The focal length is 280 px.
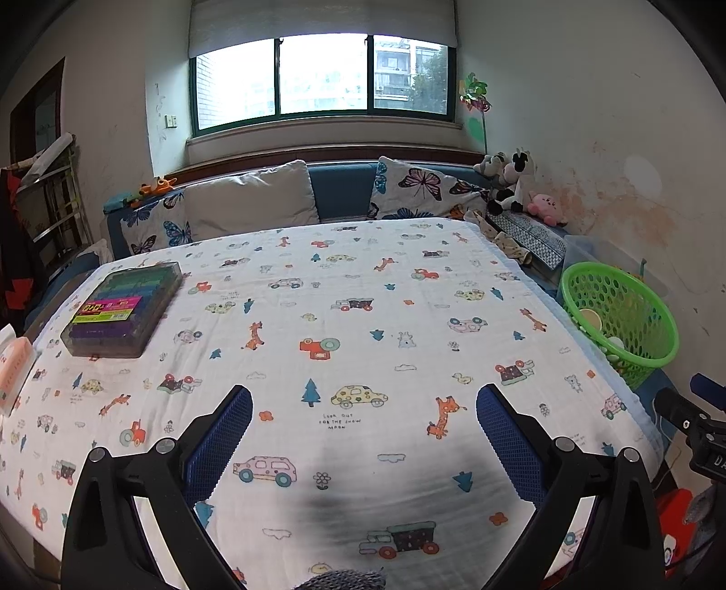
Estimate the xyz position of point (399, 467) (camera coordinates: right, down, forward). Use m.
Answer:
(0.030, 0.127, 0.197)

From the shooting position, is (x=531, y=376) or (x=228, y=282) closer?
(x=531, y=376)

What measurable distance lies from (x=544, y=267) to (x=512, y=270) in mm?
737

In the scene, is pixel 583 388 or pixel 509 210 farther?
pixel 509 210

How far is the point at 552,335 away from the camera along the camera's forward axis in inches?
12.38

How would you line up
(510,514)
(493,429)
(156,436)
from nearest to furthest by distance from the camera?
(493,429) < (510,514) < (156,436)

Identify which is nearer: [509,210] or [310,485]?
[310,485]

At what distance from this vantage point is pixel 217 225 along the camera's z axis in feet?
3.484

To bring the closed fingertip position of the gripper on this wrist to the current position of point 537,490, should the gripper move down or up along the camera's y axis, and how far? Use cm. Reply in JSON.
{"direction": "down", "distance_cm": 1.7}

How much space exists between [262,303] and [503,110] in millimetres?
1751

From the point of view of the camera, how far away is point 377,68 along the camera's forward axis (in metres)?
1.522

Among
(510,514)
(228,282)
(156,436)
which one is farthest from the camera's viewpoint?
(228,282)

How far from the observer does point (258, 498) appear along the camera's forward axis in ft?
0.559

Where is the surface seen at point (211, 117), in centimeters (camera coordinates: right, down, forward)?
(-114.4, -145.6, 152.3)

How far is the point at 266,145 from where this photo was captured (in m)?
1.621

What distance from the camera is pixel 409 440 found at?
21.7cm

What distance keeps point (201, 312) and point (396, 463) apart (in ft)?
1.104

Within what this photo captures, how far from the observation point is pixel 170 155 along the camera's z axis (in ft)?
4.162

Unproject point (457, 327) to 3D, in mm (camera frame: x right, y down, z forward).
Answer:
(119, 23, 334)

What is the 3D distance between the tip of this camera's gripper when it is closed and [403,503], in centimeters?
12.3

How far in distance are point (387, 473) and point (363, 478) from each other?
20 millimetres

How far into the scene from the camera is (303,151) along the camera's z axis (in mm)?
1383

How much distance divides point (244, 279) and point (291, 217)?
795 mm

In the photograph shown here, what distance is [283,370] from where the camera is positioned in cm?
28.2

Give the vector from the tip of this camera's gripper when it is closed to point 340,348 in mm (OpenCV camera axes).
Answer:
(-24, 9, 177)

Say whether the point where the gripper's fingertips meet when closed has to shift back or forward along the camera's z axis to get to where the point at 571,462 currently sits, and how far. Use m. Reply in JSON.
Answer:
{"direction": "back", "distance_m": 0.077}

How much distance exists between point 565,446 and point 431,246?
50.2 cm
